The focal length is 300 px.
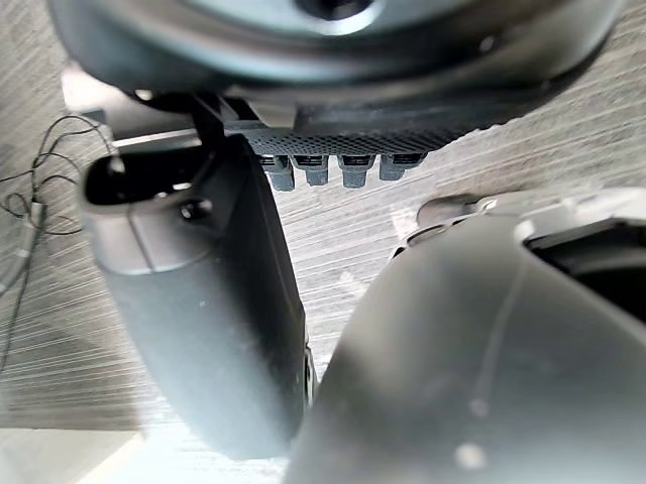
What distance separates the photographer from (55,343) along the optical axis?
105.4 cm

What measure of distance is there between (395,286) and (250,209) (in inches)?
2.32

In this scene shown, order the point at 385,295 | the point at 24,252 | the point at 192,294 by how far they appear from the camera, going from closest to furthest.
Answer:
the point at 192,294 < the point at 385,295 < the point at 24,252

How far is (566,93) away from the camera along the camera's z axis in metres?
0.473

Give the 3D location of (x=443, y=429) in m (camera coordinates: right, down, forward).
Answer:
(0.029, 0.048, 0.080)

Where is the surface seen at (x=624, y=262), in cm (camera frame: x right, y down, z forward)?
(9.0, 0.5, 9.3)

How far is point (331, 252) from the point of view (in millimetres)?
655

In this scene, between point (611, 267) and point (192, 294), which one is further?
point (611, 267)

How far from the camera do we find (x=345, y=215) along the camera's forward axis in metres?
0.629

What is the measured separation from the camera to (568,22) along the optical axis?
44mm

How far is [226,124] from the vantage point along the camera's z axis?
61 mm

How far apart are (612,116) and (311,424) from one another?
0.630 m

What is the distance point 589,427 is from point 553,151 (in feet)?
1.828

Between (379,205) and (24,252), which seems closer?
(379,205)

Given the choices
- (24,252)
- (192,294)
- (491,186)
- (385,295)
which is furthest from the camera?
(24,252)

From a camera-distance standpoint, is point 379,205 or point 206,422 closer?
point 206,422

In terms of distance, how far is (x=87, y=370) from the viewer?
1030 mm

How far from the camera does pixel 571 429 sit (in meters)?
0.069

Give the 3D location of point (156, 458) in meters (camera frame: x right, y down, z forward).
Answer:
(-0.580, 0.708, 1.012)

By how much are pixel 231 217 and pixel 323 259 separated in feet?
2.005

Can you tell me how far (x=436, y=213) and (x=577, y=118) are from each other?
254 millimetres

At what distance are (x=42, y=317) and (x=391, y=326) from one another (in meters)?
1.399

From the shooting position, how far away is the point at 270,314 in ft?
0.215
